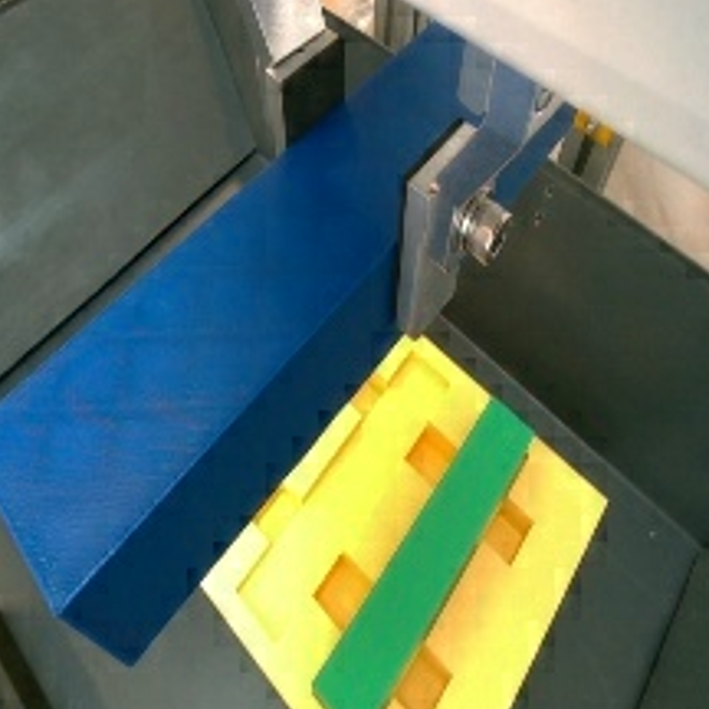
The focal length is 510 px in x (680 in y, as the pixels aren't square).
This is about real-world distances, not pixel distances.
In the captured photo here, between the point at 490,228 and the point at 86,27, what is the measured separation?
0.543 metres

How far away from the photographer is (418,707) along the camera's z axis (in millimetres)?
335

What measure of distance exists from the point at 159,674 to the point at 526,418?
1.124ft

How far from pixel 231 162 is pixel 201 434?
52.7 centimetres

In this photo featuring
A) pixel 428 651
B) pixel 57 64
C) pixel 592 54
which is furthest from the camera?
pixel 57 64

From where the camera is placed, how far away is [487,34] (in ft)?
0.244

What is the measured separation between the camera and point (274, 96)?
136 millimetres

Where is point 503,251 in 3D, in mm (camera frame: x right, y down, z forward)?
(124, -65, 432)

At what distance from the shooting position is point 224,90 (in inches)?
22.90

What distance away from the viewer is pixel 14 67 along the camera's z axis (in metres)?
0.473

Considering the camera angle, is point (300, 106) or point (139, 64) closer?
point (300, 106)

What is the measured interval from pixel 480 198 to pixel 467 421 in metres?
0.299

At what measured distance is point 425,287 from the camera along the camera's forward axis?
0.128m

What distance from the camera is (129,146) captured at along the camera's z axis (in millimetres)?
526

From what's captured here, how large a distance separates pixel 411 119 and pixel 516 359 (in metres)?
0.356

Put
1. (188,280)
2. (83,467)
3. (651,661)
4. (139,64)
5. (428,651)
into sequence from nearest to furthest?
1. (83,467)
2. (188,280)
3. (428,651)
4. (651,661)
5. (139,64)

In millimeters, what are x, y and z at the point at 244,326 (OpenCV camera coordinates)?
(-25, -5, 114)

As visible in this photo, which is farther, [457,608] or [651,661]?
[651,661]

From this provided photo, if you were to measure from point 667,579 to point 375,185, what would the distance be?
404 mm

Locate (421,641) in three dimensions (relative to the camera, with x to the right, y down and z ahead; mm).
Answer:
(42, 134, 319)

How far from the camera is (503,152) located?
12.0 cm

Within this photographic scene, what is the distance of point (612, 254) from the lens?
369 mm
